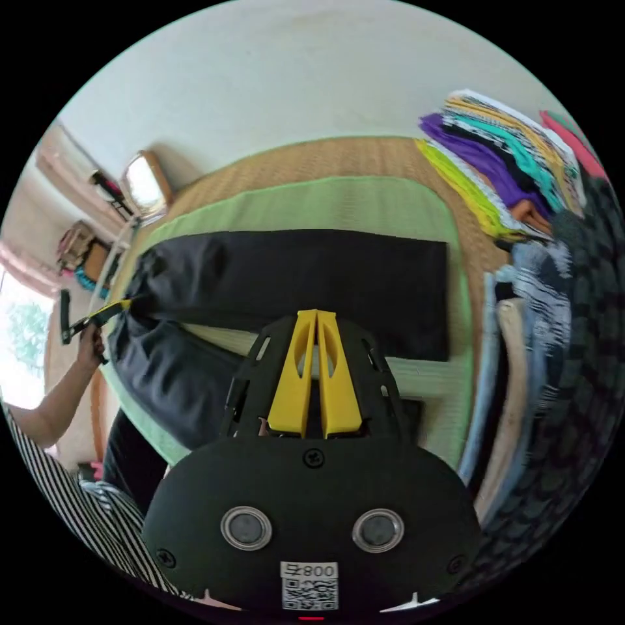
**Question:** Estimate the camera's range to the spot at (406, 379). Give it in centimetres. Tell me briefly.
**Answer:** Roughly 21.0 cm.

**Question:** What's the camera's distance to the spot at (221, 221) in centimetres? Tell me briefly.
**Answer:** Maybe 41.4 cm.

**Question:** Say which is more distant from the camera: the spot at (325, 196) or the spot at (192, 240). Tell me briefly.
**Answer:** That's the spot at (192, 240).

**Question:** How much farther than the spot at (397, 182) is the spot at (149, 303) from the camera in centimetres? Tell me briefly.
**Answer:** 9.6 cm.

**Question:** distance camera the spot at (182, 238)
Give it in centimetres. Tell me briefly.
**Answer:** Approximately 43.2 cm.

